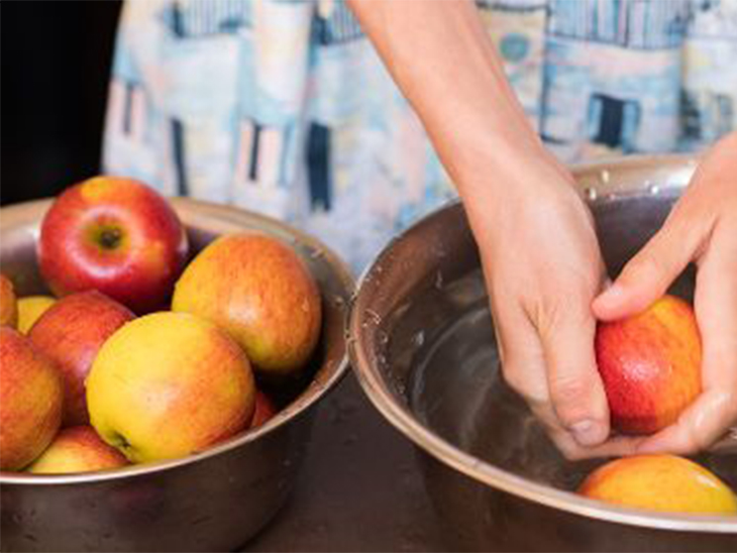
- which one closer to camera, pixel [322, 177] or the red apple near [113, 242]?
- The red apple near [113, 242]
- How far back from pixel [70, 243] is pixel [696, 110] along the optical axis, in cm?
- 21.9 centimetres
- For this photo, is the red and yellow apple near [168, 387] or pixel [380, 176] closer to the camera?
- The red and yellow apple near [168, 387]
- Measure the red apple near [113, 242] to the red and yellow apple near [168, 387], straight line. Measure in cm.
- 13.1 centimetres
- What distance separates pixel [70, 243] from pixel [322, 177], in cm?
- 25.3 centimetres
